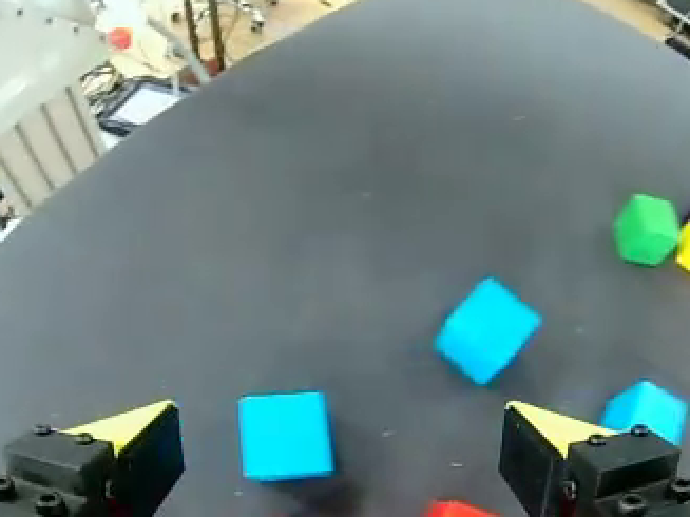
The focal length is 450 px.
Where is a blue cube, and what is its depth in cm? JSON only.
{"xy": [492, 326], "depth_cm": 17.7}
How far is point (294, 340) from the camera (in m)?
0.20
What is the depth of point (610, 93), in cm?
34.5
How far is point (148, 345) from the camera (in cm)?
19.1
